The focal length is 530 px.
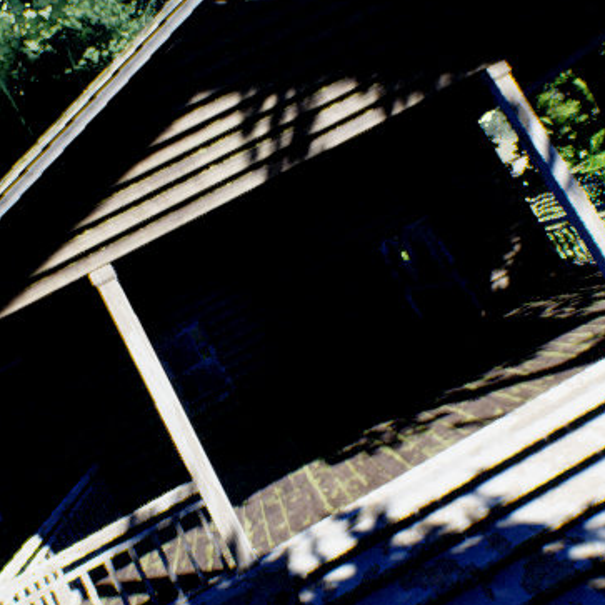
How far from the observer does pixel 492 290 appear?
11480 millimetres

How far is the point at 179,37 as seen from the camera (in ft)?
18.5

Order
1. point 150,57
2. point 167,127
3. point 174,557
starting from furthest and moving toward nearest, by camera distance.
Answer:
1. point 174,557
2. point 167,127
3. point 150,57

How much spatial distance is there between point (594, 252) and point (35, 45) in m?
17.6

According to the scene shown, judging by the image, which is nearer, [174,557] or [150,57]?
[150,57]

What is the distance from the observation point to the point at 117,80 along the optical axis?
16.5 feet

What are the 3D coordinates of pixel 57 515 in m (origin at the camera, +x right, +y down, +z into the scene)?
(-3.55, 3.02, 7.59)

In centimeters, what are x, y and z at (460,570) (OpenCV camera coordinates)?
(128, 223, 509)

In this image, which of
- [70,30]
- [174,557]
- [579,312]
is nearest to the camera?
[174,557]

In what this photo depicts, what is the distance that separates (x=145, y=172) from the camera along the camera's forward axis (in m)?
5.56

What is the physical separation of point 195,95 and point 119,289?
91.2 inches

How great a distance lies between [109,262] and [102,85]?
1835mm

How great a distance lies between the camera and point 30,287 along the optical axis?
5344 mm

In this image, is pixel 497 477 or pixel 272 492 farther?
pixel 272 492

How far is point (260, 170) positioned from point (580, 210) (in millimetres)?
3556

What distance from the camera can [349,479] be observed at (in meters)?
6.85

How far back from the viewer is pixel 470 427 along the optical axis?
21.7ft

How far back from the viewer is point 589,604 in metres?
4.76

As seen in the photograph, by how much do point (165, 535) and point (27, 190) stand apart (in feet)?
18.0

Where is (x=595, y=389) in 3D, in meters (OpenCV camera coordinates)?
(2.92, 0.83, 6.11)

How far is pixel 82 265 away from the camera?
5433mm

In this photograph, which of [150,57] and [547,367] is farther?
[547,367]

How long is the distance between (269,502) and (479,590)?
9.76ft
